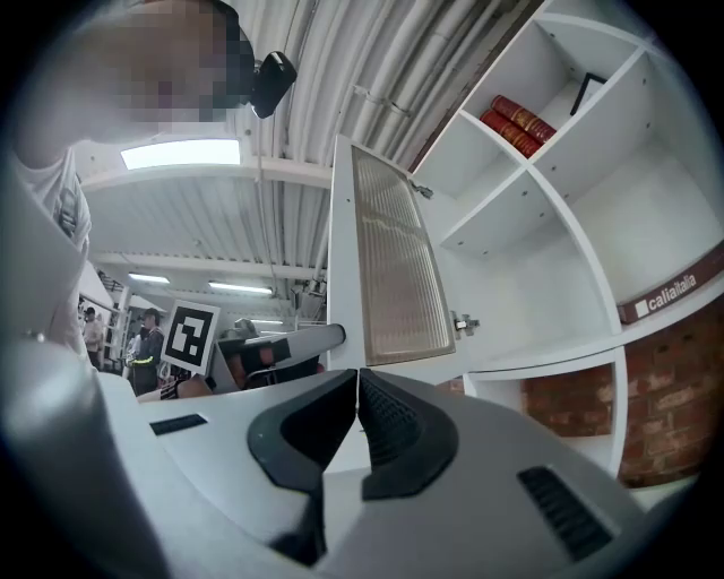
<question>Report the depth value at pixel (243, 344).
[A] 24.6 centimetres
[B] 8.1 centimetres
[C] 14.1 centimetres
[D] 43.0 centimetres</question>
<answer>[C]</answer>
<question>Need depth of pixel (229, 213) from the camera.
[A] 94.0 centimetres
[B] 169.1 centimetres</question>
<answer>[B]</answer>
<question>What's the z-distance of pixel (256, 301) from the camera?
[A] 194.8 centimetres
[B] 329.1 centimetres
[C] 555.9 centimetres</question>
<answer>[B]</answer>
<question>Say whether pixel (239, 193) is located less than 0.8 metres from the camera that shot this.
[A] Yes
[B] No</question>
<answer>[B]</answer>
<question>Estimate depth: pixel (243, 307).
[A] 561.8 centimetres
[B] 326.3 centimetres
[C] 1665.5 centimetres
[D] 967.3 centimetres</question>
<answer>[B]</answer>
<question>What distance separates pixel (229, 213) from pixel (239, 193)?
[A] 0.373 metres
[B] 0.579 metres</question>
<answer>[A]</answer>
